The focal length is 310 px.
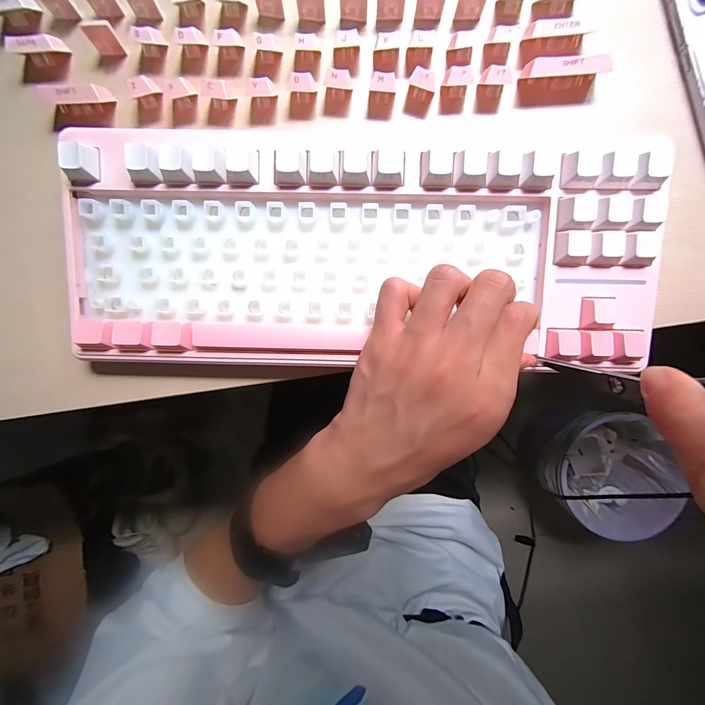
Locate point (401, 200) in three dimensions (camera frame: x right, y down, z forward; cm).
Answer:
(2.9, -9.0, 18.2)

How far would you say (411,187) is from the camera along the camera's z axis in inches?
7.08

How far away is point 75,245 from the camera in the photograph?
18.8cm

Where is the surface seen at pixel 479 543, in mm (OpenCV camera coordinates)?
(158, 237, 384)

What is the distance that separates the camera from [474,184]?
176mm

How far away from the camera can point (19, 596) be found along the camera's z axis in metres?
0.723

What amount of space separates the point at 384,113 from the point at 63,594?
3.942ft

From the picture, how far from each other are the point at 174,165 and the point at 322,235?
8.9 cm

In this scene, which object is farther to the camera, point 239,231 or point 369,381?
point 239,231

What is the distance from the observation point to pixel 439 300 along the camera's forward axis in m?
0.148

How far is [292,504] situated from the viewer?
0.182 meters

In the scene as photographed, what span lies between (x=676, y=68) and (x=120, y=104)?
1.201ft

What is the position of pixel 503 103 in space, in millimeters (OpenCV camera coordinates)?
(103, -169, 210)

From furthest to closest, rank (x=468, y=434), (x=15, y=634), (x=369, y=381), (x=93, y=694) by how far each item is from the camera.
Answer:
1. (x=15, y=634)
2. (x=93, y=694)
3. (x=369, y=381)
4. (x=468, y=434)

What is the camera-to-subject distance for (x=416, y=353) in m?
0.151

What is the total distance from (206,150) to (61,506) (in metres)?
0.974

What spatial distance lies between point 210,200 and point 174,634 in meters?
0.294

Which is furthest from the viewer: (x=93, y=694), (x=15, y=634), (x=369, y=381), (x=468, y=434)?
(x=15, y=634)

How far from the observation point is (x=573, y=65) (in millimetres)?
188

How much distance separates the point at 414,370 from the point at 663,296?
0.627 feet

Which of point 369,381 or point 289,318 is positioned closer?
point 369,381

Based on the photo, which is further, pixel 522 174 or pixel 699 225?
pixel 699 225

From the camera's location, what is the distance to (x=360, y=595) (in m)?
0.313
